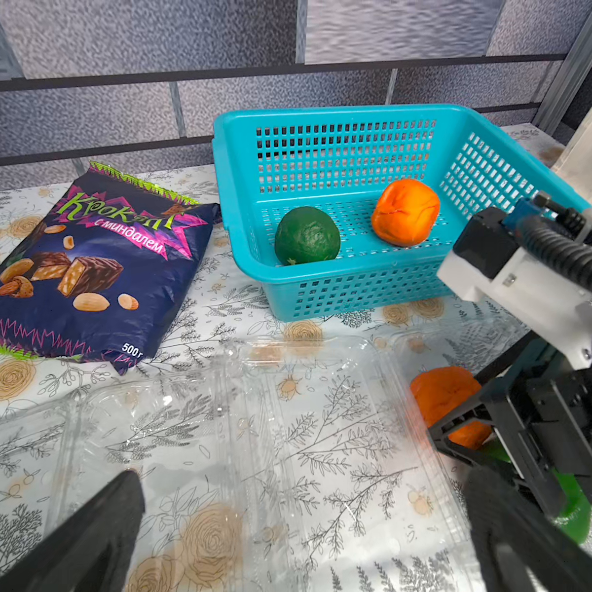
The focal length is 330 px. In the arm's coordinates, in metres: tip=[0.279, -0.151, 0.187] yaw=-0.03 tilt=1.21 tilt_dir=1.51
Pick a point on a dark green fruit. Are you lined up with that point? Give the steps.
Dark green fruit: pixel (306, 235)
Going straight down, the gripper lands at: (282, 560)
Error right in the image ≈ 0.015 m
Error up in the image ≈ 0.231 m
Image right, in the arm's axes = (cos(yaw), sin(yaw)) = (cos(-0.03), sin(-0.03)) = (1.000, -0.030)
Image up, in the arm's axes = (-sin(yaw), cos(yaw)) = (0.030, 1.000)
Move = error right · image right + error up · image up = 0.015 · (1.000, -0.030) + 0.231 · (0.030, 1.000) = (0.022, 0.231) m
Goal = tip + move = (0.279, -0.151) + (0.022, 0.231) = (0.301, 0.080) m
Distance to move = √(0.022² + 0.231²) = 0.232 m
Lined up (within 0.02 m)? 0.232 ≥ 0.02, so no
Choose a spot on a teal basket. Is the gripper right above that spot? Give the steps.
Teal basket: pixel (325, 159)
Going straight down, the gripper lands at: (282, 560)
Error right in the image ≈ 0.044 m
Error up in the image ≈ 0.389 m
Image right, in the arm's axes = (cos(yaw), sin(yaw)) = (cos(-0.03), sin(-0.03)) = (1.000, -0.030)
Image up, in the arm's axes = (-sin(yaw), cos(yaw)) = (0.030, 1.000)
Move = error right · image right + error up · image up = 0.044 · (1.000, -0.030) + 0.389 · (0.030, 1.000) = (0.056, 0.388) m
Goal = tip + move = (0.279, -0.151) + (0.056, 0.388) = (0.335, 0.237) m
Distance to move = √(0.056² + 0.388²) = 0.392 m
Lined up (within 0.02 m)? 0.392 ≥ 0.02, so no
